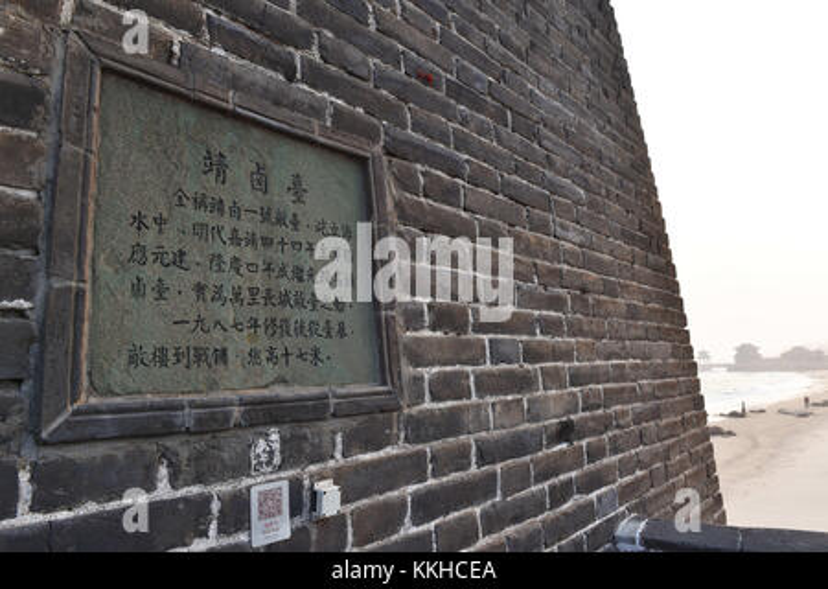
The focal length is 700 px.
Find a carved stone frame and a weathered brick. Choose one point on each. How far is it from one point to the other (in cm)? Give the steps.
Carved stone frame: at (76, 258), depth ≈ 147.1 cm
Weathered brick: at (118, 540), depth ≈ 148.6 cm
Offset in the image plane ≈ 60.1 cm
Depth offset = 148.6 - 147.1 = 1.5 cm
Distance = √(offset in the image plane² + depth offset²) = √(60.1² + 1.5²) = 60.1 cm
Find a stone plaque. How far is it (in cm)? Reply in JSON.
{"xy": [218, 254], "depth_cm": 172.5}
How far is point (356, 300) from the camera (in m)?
2.021
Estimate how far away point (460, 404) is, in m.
2.326
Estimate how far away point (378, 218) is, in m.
2.114
